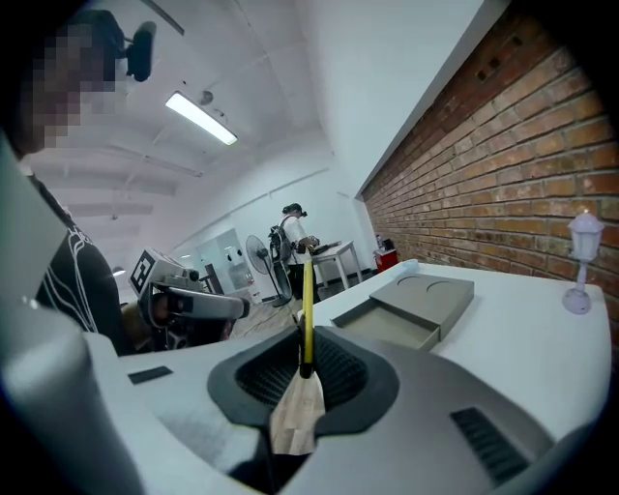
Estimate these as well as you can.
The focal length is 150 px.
Q: I need to know if the surface at <215, 235> is closer than 5 feet to the camera.
A: nope
Q: I need to know if the surface at <323, 329> is closer than 0.1 feet to the camera.
A: nope
Q: I need to know if the surface at <406, 258> is closer than 3 feet to the camera.
A: nope
Q: I need to know if the surface at <252, 223> is closer than 4 feet to the camera.
A: nope
Q: I need to know if the surface at <340, 196> is closer than 5 feet to the camera.
A: nope
Q: I need to know if the surface at <258, 134> is closer than 4 feet to the camera.
A: nope
Q: How far does the camera sit from the surface at <347, 152>?
A: 5.3 feet
Q: In the actual world, the surface at <252, 223> is how far from the surface at <347, 152>?
A: 7.1 feet
